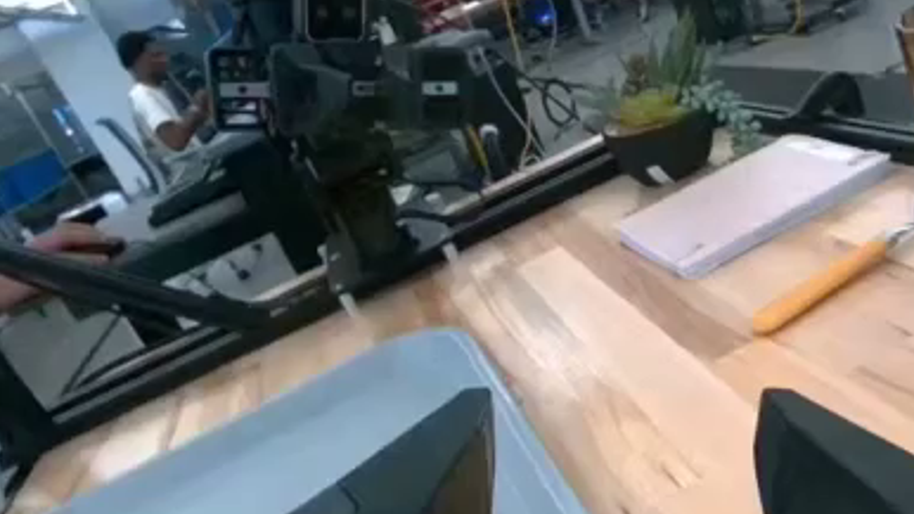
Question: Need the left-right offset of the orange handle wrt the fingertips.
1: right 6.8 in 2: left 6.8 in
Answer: 1

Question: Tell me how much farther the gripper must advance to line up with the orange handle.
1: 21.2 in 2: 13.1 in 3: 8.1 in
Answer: 2

